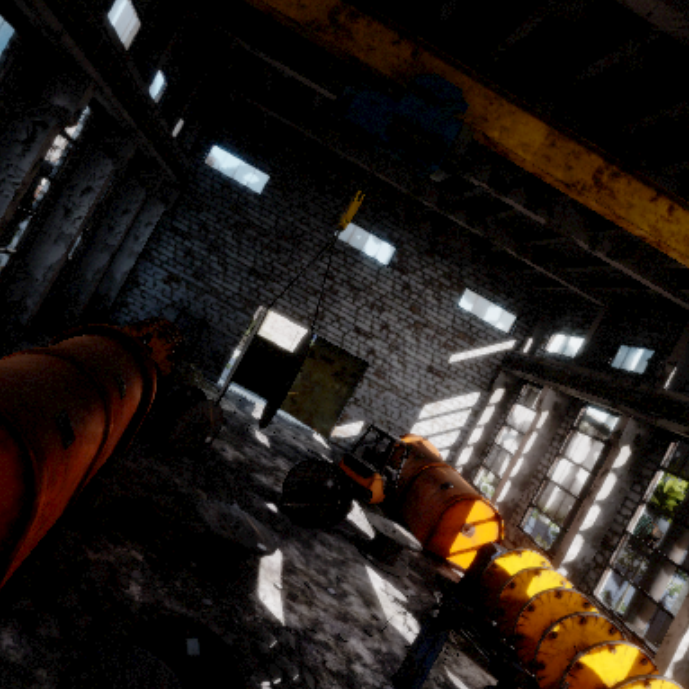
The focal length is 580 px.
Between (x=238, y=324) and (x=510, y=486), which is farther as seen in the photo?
(x=238, y=324)

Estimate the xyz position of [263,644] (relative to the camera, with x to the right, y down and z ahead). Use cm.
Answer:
(-118, 423, 853)

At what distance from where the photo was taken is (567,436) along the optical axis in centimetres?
2165

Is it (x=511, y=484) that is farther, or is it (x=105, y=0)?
(x=511, y=484)

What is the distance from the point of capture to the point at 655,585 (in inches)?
670

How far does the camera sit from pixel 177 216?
23733 millimetres

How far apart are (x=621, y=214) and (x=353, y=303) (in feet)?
55.5

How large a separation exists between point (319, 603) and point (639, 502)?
10.8 m

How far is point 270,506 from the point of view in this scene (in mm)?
14240

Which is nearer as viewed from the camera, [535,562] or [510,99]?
[510,99]

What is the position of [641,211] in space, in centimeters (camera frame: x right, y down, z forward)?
(450, -206, 890)

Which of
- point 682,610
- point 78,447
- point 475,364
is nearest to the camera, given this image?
point 78,447

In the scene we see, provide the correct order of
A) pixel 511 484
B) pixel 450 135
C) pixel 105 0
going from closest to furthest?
pixel 450 135, pixel 105 0, pixel 511 484

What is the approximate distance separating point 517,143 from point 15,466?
25.6 ft

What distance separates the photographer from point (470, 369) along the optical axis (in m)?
26.5

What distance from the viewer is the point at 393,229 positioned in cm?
2526

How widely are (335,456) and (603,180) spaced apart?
17.4 m

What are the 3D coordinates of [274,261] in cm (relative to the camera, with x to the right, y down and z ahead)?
(-307, -366, 2459)

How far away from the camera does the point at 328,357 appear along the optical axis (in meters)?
26.7

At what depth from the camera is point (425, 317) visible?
85.1 feet

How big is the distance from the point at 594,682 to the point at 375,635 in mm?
3947

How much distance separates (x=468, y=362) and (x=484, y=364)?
76 centimetres

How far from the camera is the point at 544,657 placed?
11.9m
